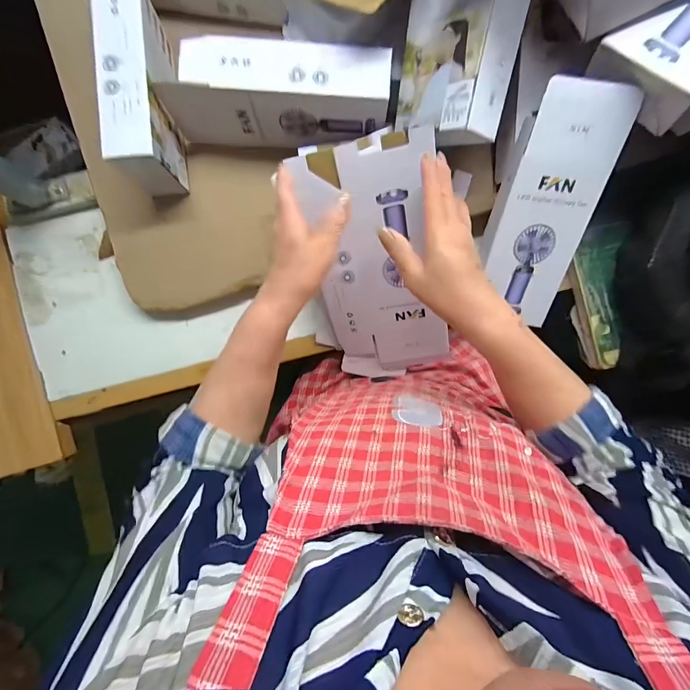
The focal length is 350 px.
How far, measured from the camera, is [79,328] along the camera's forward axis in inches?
19.25

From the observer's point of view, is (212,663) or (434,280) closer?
(212,663)

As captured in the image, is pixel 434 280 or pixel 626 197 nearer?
pixel 434 280

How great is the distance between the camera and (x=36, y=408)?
48.1cm

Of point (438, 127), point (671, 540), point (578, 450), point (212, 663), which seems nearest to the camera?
point (212, 663)

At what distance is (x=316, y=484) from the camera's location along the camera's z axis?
0.238 metres

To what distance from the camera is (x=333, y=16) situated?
0.366m

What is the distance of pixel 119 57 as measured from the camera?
0.364m

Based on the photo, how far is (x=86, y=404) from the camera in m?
0.484

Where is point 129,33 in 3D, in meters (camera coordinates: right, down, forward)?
(-0.223, -0.322, 0.365)

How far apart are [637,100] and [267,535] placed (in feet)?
1.590

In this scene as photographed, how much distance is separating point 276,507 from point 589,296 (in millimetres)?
495

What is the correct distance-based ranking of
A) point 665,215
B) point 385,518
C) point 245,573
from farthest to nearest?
1. point 665,215
2. point 385,518
3. point 245,573

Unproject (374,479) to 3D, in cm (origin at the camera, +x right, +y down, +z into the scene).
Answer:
(2.0, 9.4, 24.7)

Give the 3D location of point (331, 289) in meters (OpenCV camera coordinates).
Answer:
(-0.016, -0.066, 0.422)

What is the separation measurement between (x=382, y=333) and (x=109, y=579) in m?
0.357

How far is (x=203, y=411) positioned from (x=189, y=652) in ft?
0.613

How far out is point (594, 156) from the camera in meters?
0.360

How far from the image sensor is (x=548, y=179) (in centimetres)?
36.9

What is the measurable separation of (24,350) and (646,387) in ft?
2.788

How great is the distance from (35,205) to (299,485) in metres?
0.506

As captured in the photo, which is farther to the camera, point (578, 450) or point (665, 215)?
point (665, 215)

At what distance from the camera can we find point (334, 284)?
0.417 meters
